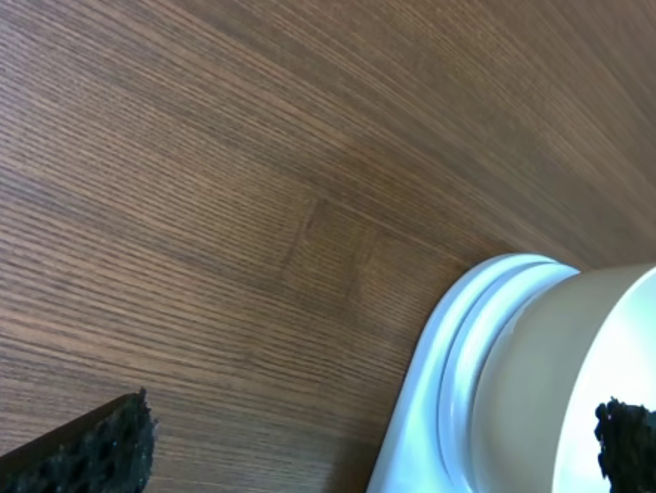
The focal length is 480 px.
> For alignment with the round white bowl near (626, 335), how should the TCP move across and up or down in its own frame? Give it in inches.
Aligning the claw with the round white bowl near (626, 335) in gripper coordinates takes 5.5 inches to the right and 3.7 inches down.
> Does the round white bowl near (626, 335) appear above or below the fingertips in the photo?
In the photo, the round white bowl near (626, 335) is above the fingertips.
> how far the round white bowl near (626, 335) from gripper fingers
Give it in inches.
The fingertips are 9.1 inches from the round white bowl near (626, 335).
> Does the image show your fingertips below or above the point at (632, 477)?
The fingertips appear above the point at (632, 477) in the image.
